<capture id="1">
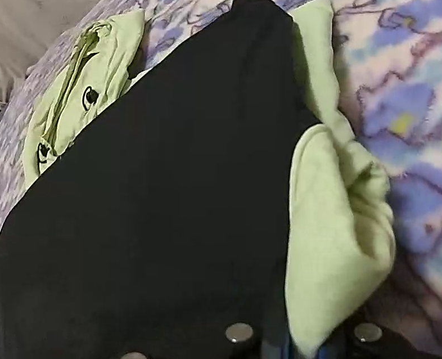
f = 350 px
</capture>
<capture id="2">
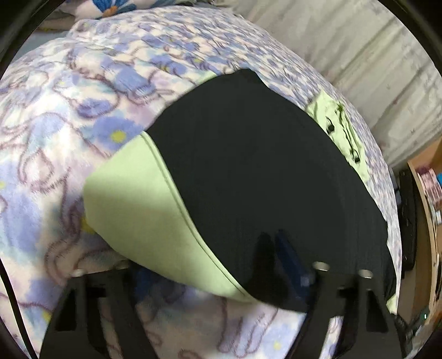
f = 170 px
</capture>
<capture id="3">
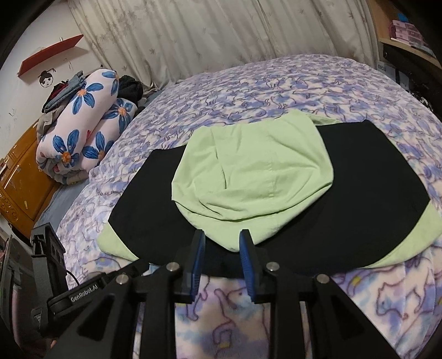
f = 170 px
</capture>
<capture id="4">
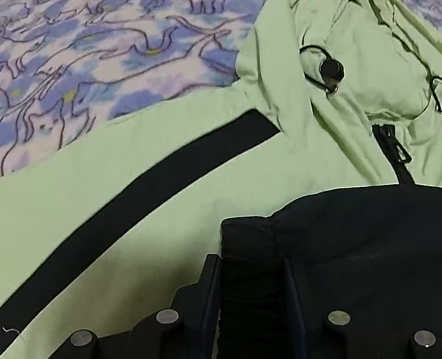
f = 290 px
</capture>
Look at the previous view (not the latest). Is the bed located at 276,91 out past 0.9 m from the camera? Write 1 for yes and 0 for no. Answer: 0
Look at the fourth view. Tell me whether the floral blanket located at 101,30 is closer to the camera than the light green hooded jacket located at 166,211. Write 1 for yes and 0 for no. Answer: 0
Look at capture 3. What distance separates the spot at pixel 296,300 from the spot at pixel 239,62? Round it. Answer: 1.49 m.
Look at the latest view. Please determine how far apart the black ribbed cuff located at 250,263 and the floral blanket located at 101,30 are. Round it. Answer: 0.28 m.
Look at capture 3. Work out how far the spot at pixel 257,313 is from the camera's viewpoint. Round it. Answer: 0.14 m.
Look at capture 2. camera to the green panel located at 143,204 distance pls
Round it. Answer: 0.09 m.
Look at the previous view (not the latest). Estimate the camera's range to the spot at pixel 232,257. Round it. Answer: 0.18 m.
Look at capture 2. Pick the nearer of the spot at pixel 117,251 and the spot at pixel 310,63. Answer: The spot at pixel 117,251.
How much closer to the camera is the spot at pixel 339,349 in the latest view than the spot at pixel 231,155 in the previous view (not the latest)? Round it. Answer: 0.24 m.
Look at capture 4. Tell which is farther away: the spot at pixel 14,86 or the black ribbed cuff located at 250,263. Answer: The spot at pixel 14,86.
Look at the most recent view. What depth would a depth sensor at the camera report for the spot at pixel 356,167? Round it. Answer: 0.16 m.
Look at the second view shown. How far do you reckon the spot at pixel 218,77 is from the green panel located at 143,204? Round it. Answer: 0.17 m.
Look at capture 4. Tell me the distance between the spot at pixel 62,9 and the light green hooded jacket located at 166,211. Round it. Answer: 0.36 m.
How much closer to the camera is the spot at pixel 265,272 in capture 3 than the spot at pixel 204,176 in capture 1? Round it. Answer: 0.12 m.
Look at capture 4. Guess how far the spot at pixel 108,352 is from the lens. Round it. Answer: 0.06 m.
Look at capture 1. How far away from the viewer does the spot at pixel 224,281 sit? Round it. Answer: 0.16 m.
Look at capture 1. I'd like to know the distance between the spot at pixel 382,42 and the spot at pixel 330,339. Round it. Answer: 0.17 m.
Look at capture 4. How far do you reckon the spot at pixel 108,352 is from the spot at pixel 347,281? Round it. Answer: 0.10 m.
